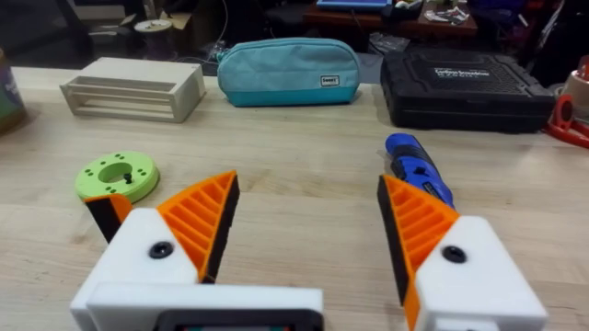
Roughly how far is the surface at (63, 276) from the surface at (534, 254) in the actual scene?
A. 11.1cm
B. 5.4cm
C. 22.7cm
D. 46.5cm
D
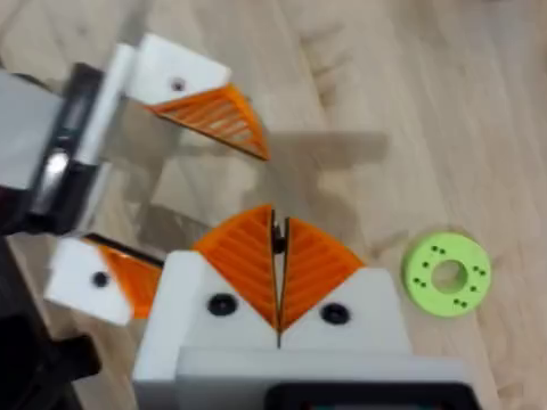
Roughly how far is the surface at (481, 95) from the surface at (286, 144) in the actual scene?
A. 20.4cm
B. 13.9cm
A
